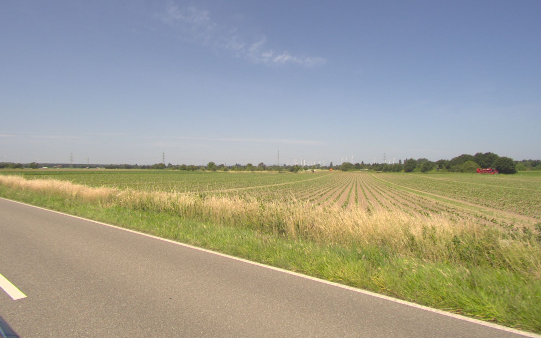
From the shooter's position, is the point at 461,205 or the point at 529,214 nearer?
the point at 529,214

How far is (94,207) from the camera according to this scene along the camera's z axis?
38.4ft

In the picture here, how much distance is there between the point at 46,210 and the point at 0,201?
5.00 m

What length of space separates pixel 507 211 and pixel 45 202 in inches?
953

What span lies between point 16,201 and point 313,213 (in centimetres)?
1321

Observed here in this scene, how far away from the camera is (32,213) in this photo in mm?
10518

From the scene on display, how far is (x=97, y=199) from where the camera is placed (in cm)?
1326

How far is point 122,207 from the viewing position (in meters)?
11.9

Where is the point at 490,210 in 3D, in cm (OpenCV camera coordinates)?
(1291, 238, 2018)

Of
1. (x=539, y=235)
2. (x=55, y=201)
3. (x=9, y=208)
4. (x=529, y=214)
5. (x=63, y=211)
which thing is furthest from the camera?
(x=529, y=214)

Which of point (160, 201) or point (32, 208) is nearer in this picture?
point (160, 201)

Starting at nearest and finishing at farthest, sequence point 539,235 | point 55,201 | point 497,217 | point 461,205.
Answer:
point 539,235 → point 55,201 → point 497,217 → point 461,205

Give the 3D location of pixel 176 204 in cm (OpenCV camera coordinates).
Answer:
(-304, 112, 1062)

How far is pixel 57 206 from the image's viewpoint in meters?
11.8

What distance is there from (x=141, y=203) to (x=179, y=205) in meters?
1.67

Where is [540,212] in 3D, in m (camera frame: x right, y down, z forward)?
(14.80, 2.31, 18.96)

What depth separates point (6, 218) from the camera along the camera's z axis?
9291mm

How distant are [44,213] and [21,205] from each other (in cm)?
354

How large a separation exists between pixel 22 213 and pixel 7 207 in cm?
261

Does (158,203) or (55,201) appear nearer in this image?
(158,203)

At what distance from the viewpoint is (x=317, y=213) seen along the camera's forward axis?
576 inches

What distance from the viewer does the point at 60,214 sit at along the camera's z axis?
34.0 ft

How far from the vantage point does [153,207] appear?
435 inches
